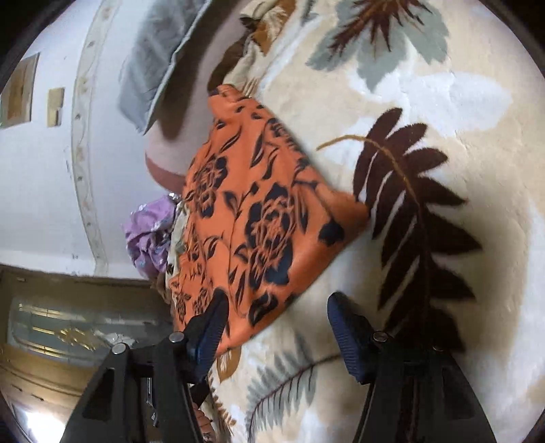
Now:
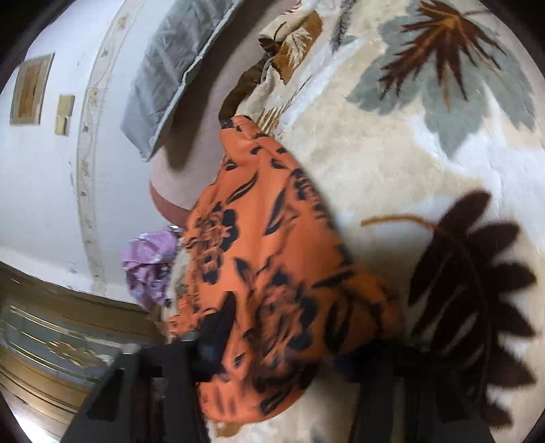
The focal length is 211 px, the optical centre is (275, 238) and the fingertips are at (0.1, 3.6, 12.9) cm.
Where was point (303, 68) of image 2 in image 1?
[279, 41]
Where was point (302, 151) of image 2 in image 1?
[275, 105]
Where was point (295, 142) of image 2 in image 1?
[270, 100]
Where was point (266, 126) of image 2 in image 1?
[249, 92]
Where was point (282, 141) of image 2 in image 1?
[260, 101]
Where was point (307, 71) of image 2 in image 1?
[281, 44]
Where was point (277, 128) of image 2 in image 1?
[257, 92]
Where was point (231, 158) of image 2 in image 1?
[220, 119]
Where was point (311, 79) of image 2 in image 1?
[283, 51]
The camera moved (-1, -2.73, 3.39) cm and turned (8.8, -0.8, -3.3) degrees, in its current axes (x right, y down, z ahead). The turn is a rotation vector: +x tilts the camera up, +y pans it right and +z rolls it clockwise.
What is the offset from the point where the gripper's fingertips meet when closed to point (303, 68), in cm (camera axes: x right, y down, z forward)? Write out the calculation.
Match in image 1: (279, 41)
Lens distortion: too large to triangulate
Depth by eye ≈ 16.3 cm
Right of the camera ≈ 2.9 cm
Down from the camera ≈ -17.6 cm
Offset = (right, down, depth) − fingertips = (2.9, -17.6, 16.3) − (0.1, 3.6, 12.9) = (2.8, -21.2, 3.4) cm
Between the fingers? no
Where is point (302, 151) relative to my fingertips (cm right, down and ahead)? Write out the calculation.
Match in image 1: (275, 105)
Lens distortion: large, but it has little effect on this depth
Without the rotation = (275, 105) rotated by (-8.8, 0.8, 3.3) degrees = (284, 147)
Parallax in x = 284 − 302 = -18 px
Pixels from centre = 284 − 275 = 9 px
Depth = (focal length × move right − pixels from centre × move ahead) / parallax = (211 × (-1) − 9 × 3.39) / (-18) = (-211 − 30.51) / (-18) = -241.51 / (-18) = 13.4 cm
Right of the camera ≈ 1.8 cm
Down from the camera ≈ -5.9 cm
Offset = (right, down, depth) − fingertips = (1.8, -5.9, 13.4) − (0.1, 3.6, 12.9) = (1.7, -9.5, 0.5) cm
Between the fingers? no
